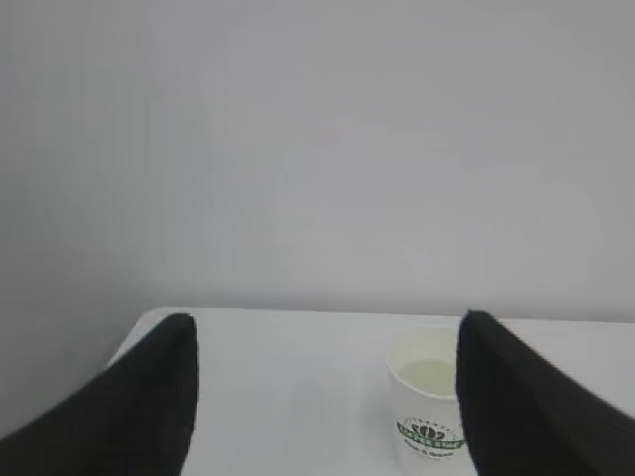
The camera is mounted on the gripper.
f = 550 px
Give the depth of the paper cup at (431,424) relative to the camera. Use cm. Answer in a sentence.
Relative to the camera, the paper cup at (431,424) sits at a depth of 42.9 cm.
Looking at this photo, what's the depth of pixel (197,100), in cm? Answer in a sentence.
From where the picture was taken, pixel (197,100) is about 59.2 cm away.
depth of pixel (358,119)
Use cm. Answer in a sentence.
Measured from the camera, pixel (358,119) is 59.3 cm away.
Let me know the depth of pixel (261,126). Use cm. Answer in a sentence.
The distance from the camera to pixel (261,126) is 60.4 cm.
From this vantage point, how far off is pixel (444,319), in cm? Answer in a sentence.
Pixel (444,319) sits 68.3 cm from the camera.
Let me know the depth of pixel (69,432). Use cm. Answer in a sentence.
The camera is separated from pixel (69,432) by 7.7 cm.
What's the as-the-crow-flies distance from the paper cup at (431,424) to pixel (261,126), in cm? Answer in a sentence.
The Euclidean distance from the paper cup at (431,424) to pixel (261,126) measures 34.9 cm.
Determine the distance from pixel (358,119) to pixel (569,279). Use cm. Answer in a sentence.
The straight-line distance between pixel (358,119) and pixel (569,279) is 32.5 cm.
